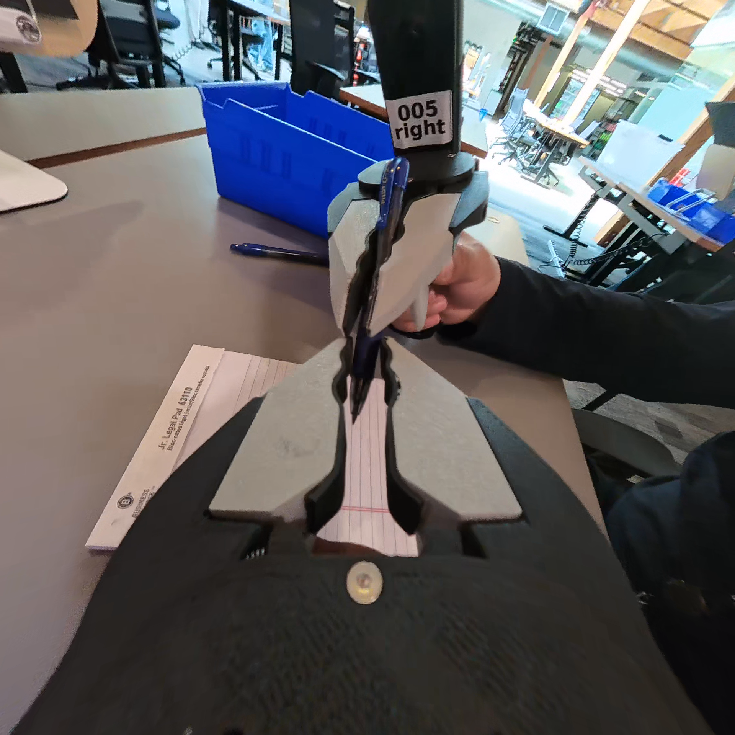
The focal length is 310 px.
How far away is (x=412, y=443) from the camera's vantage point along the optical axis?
80mm

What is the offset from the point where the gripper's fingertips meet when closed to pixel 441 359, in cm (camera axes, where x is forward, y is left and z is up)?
(14.0, -7.0, -0.7)

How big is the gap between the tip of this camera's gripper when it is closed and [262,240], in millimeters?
255

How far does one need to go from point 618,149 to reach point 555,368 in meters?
3.892

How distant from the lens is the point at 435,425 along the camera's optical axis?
85mm

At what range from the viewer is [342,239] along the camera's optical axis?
0.514 feet

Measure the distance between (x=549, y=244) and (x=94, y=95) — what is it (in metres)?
3.704

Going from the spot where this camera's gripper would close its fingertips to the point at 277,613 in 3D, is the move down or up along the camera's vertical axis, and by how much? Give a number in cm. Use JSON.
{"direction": "down", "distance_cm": 5.1}

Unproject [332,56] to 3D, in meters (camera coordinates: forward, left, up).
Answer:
(2.008, 0.226, 2.027)

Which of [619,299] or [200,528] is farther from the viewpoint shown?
[619,299]

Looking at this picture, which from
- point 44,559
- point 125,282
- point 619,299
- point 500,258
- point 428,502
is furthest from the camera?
point 619,299

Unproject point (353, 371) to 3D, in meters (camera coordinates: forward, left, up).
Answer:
(0.134, 0.006, -0.002)

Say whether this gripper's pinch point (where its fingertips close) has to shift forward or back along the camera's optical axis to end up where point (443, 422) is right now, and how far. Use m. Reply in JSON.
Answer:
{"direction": "back", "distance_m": 0.067}

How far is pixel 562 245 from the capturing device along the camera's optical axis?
3.338 meters

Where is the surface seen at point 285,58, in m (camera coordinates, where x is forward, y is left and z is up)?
(3.596, 0.953, 3.604)

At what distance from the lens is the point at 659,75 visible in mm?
4617

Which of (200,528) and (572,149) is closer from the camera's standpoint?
(200,528)

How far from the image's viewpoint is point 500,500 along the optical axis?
0.218 feet

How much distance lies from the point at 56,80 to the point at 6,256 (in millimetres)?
3597

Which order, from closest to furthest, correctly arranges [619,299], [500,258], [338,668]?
[338,668], [500,258], [619,299]

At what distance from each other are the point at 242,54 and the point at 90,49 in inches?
100.87

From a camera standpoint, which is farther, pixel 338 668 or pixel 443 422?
pixel 443 422

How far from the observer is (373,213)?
6.70 inches

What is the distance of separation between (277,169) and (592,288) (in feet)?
1.150

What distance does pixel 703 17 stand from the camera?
14.130 feet

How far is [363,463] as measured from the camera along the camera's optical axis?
200 mm

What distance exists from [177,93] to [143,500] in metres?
0.779
